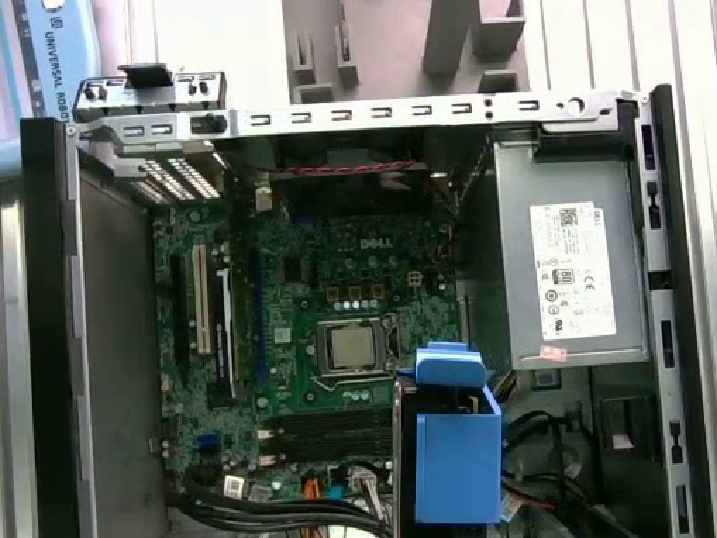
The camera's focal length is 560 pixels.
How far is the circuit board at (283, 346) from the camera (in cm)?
45.1
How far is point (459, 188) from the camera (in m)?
0.434
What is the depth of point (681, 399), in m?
0.307
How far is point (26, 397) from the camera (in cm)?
45.5
